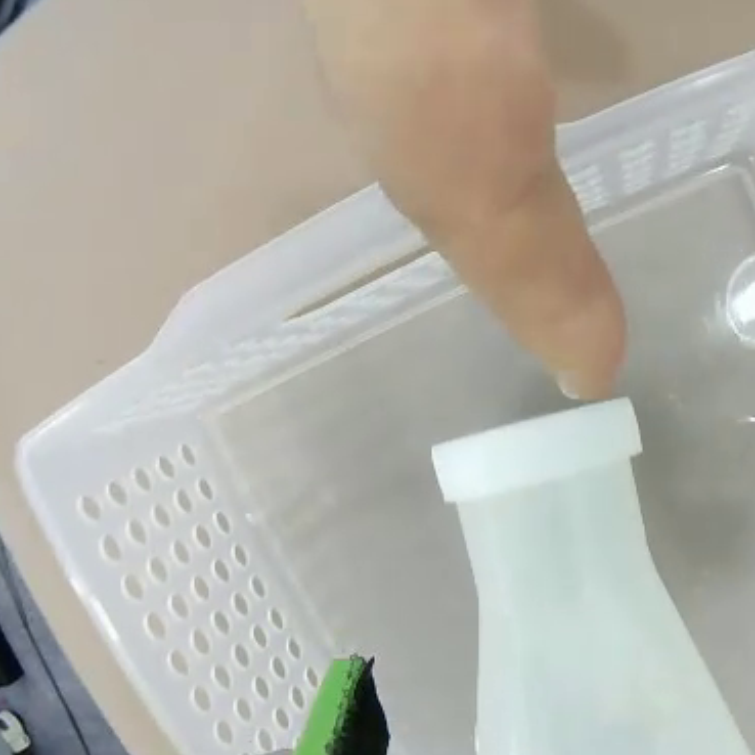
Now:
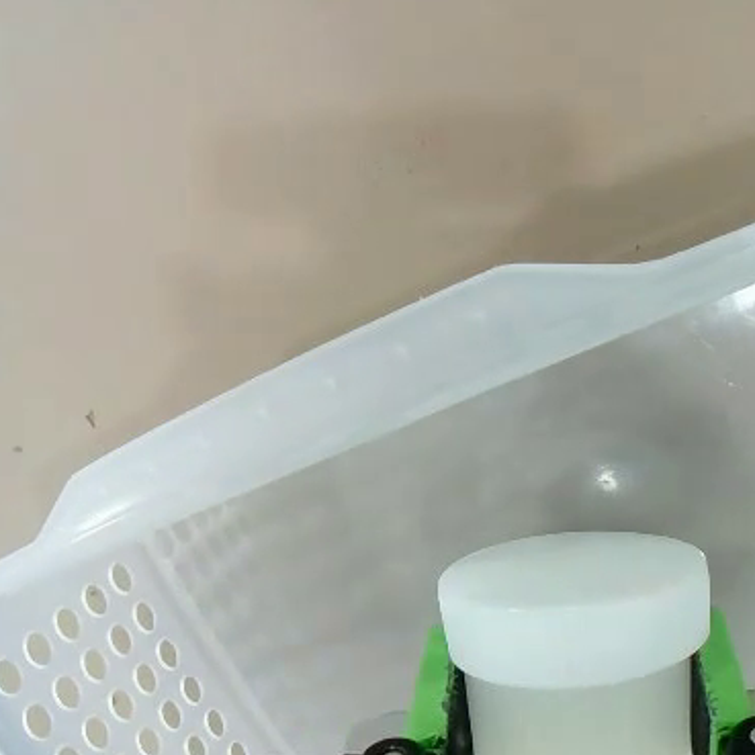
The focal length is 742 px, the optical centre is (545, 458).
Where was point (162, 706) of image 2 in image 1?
[214, 564]
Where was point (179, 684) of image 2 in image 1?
[230, 550]
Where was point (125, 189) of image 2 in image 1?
[207, 143]
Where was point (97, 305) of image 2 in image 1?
[179, 235]
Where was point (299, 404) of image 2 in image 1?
[354, 223]
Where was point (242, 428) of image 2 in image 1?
[314, 243]
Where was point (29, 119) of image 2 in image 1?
[125, 92]
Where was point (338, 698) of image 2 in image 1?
[365, 563]
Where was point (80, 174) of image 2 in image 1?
[169, 134]
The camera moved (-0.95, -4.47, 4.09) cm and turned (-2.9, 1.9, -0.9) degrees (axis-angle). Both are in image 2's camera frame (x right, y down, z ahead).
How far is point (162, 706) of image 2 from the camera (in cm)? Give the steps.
In image 1: (214, 564)
Lens distortion: too large to triangulate
Depth ≈ 16.7 cm
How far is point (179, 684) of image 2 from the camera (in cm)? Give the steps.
In image 1: (230, 550)
Lens distortion: too large to triangulate
Depth ≈ 17.6 cm
